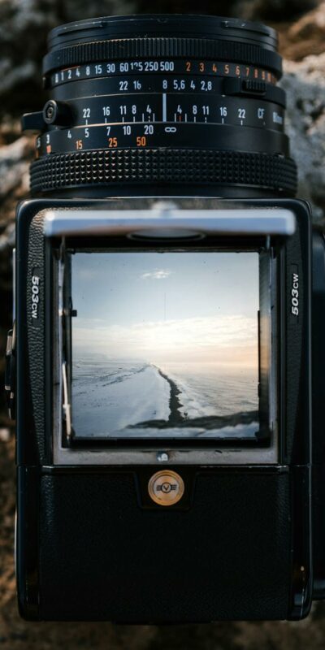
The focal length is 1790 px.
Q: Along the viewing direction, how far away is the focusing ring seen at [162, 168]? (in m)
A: 0.524 meters
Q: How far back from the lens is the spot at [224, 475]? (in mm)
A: 526 millimeters
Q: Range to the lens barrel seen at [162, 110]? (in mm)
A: 525 millimeters
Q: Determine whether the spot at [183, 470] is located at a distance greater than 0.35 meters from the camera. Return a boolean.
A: true
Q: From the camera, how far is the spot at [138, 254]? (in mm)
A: 528 millimeters
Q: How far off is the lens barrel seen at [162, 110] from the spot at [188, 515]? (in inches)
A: 4.7 inches
